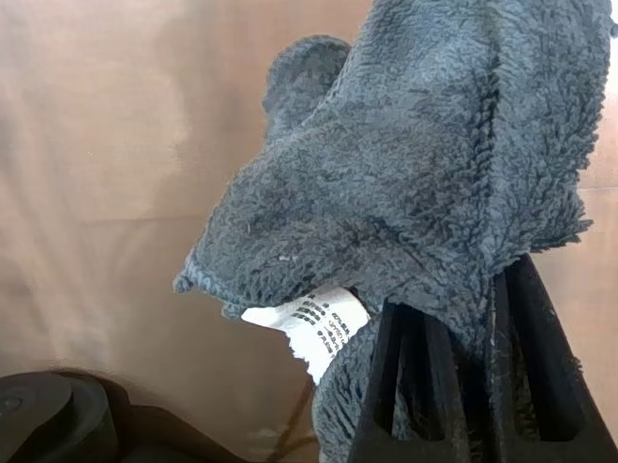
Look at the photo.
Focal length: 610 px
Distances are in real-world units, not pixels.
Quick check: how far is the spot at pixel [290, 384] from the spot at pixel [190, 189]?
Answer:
Around 18 cm, point to point.
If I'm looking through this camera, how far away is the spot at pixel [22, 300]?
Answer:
Around 52 cm.
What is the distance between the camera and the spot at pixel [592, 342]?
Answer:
About 44 cm from the camera.
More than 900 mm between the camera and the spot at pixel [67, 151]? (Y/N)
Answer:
N
